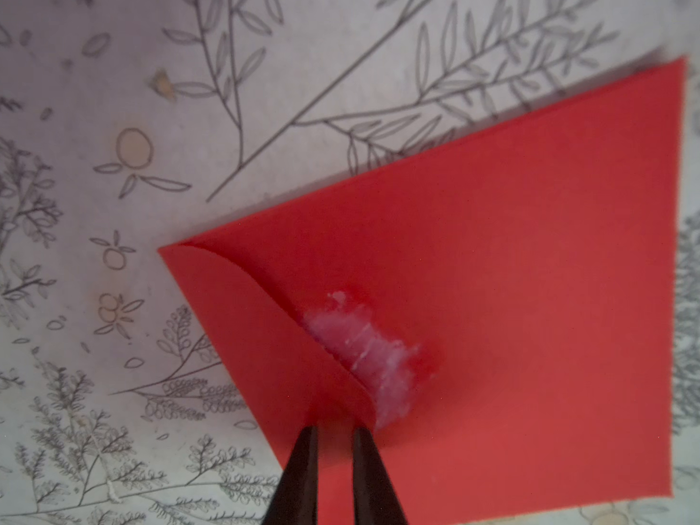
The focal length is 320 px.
Shift needed to aim at the red envelope, excluding any forward motion? -> right 35mm, up 59mm
How far off is the red envelope from whoever took this picture? -> 69mm
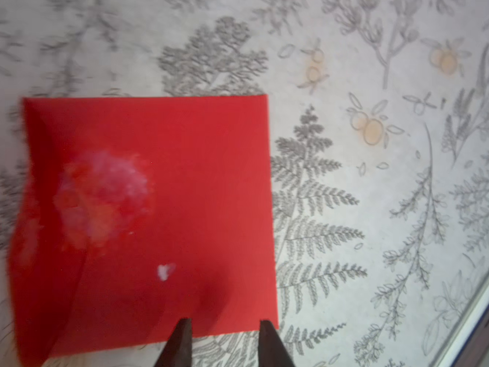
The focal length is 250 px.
Shift needed to aim at the red envelope, excluding any forward motion? -> left 41mm, up 14mm
How far off is the red envelope from whoever took this picture? -> 115mm
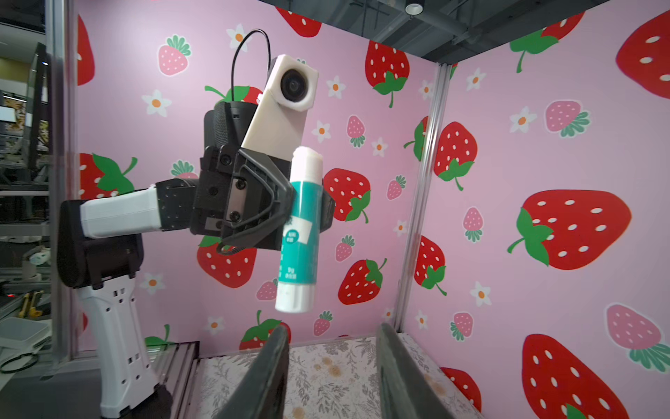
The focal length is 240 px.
Shift needed to aim at the teal label near column 301, row 227, excluding any forward motion? -> left 19mm, up 12mm
How far off is the teal label near column 301, row 227 from whoever took this picture? -> 145mm
